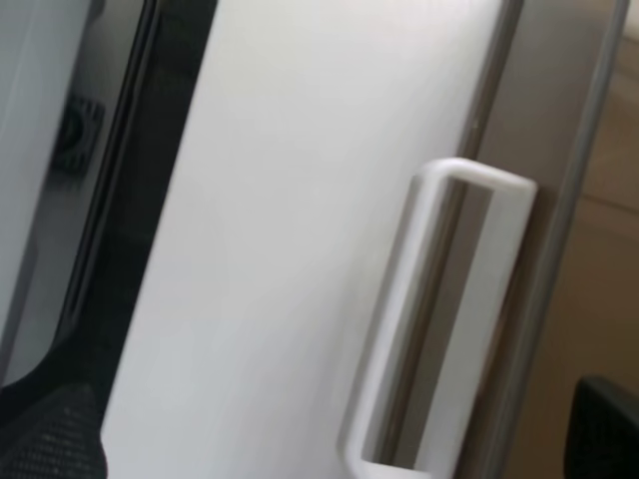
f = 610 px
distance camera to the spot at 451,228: 23.0 cm
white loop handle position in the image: 391,319
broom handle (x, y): Not in view
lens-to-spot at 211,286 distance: 24.0 cm
